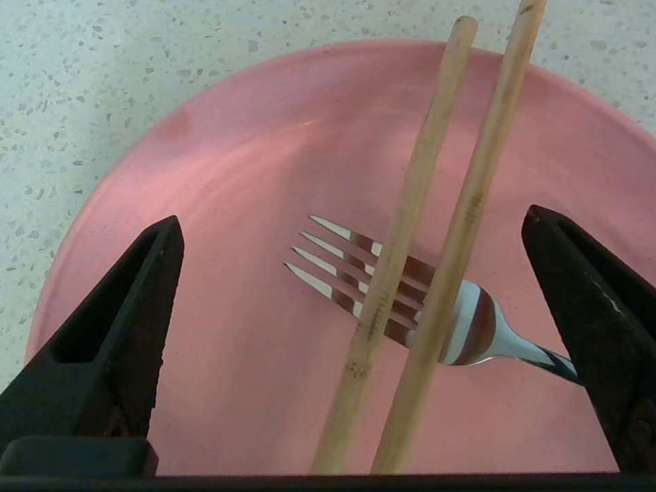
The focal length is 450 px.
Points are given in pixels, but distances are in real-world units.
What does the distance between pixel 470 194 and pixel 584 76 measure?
0.066 meters

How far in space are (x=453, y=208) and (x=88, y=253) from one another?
0.375ft

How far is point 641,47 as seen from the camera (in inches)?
6.32

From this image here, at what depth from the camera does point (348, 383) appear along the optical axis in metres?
0.135

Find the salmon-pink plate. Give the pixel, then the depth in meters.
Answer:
[255,171], 0.151 meters

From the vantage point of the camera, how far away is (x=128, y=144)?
16.3 centimetres

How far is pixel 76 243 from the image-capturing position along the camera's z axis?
0.128m

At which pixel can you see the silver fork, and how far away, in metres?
[476, 324], 0.124 metres

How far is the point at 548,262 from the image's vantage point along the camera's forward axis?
11.4cm

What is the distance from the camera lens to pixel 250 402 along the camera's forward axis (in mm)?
135

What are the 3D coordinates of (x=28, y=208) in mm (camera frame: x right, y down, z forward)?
(-111, -14, 159)

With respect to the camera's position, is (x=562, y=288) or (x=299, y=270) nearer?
(x=562, y=288)

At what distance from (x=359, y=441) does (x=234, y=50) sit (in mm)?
146

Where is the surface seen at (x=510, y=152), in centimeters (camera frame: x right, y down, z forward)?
(5.8, -3.0, 14.3)

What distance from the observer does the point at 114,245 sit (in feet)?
0.444

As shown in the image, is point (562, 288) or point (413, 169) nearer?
point (562, 288)

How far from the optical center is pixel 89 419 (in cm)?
6.9

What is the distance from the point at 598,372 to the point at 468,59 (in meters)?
0.092

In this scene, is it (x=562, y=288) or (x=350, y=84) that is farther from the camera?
(x=350, y=84)
